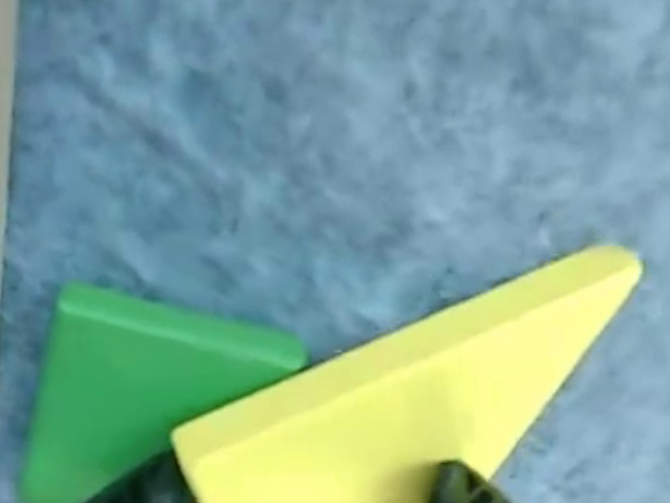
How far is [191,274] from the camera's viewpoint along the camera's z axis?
0.108 meters

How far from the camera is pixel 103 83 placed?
0.324 ft

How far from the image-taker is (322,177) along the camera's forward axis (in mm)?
104

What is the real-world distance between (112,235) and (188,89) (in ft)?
0.070

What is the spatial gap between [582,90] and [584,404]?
0.143ft

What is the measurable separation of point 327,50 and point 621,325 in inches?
2.10

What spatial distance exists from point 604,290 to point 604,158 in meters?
0.016

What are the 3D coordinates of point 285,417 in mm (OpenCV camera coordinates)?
(-6, 20, 101)

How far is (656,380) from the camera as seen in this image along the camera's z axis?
117 mm

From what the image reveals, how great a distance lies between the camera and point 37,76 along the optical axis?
0.098m

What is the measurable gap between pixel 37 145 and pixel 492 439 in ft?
0.236

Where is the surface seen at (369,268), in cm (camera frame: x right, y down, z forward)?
(0.5, 0.2, 10.9)

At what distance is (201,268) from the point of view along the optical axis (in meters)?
0.108

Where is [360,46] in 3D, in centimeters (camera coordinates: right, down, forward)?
(0.3, -2.3, 9.9)

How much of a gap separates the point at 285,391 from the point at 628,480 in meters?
0.055

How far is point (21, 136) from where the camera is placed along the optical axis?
0.100m

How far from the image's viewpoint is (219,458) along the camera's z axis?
99 mm

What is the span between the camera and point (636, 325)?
0.114 meters
